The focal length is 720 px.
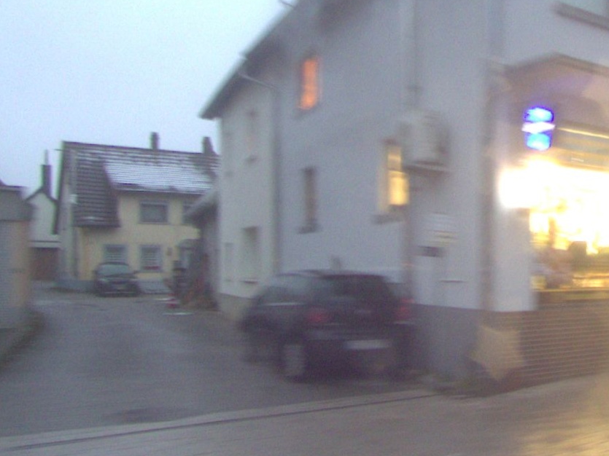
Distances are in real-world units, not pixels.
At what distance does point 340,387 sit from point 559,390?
2658 mm

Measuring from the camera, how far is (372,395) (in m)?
8.25

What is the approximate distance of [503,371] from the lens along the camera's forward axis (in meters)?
8.45

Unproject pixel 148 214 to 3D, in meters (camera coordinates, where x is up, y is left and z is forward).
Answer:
(0.64, 8.11, 40.18)

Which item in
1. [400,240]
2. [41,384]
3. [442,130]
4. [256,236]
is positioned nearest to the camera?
[41,384]

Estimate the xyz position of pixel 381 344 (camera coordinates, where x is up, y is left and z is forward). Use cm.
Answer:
(-147, -100, 936)

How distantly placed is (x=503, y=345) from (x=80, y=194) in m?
34.2

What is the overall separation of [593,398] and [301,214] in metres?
8.72

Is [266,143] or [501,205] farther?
[266,143]

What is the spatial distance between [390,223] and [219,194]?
13.7 metres

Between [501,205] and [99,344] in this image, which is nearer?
[501,205]

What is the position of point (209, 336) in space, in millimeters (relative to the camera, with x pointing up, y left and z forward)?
(-2230, 1983, 15796)

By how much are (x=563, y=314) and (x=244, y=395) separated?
4.13 m

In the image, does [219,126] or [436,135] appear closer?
[436,135]

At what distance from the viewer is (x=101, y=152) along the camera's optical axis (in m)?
42.7

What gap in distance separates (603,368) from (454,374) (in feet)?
6.71

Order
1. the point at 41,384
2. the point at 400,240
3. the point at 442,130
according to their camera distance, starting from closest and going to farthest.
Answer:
the point at 41,384 → the point at 442,130 → the point at 400,240

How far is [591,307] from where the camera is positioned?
9.24m

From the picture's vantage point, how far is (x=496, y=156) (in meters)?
8.67

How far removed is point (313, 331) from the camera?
9275 millimetres

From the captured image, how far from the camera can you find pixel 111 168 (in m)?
41.5

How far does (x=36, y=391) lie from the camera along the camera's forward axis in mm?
8763

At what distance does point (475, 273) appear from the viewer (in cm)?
911
